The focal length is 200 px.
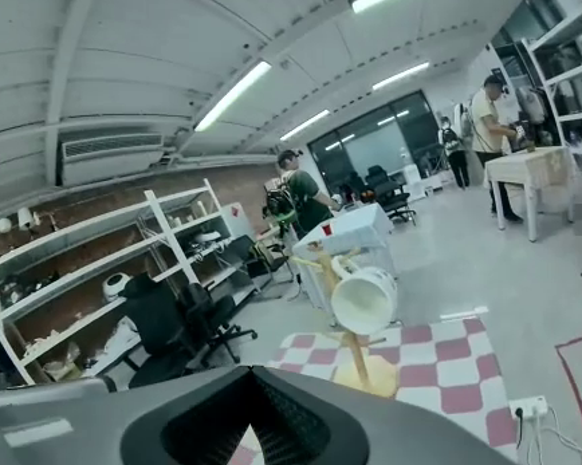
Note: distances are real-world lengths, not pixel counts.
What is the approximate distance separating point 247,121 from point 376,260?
352.3 centimetres

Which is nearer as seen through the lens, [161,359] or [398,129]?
[161,359]

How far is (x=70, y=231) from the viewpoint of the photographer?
3.968 ft

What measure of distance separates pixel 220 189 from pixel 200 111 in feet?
5.42

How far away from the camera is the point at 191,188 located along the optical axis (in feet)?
10.82

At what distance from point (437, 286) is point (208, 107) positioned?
10.771ft

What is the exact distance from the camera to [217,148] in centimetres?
407.0

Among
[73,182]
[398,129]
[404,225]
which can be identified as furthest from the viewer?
[398,129]

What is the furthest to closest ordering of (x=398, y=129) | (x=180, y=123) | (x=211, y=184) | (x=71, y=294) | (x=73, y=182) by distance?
1. (x=398, y=129)
2. (x=211, y=184)
3. (x=180, y=123)
4. (x=73, y=182)
5. (x=71, y=294)

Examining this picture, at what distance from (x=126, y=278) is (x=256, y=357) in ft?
5.01

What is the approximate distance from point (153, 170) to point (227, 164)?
1.76 meters

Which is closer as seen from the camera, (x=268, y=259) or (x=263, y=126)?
(x=268, y=259)

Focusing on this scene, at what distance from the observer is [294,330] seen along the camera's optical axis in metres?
1.77

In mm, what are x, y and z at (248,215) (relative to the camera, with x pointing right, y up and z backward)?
(-902, 392, -4338)

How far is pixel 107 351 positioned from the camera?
3.948ft

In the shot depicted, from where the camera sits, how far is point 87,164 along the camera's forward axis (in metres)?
1.53

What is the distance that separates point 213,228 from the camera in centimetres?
298.9

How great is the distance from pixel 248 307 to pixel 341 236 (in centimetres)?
190.0

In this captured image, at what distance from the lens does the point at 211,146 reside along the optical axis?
3.82m

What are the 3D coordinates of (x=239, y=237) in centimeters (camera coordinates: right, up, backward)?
(-76.2, -6.8, -294.2)

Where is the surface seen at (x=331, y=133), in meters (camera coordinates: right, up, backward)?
(1.104, 2.594, -5.238)

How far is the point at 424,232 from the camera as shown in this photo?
2.72m

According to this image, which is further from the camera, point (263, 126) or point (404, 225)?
point (263, 126)
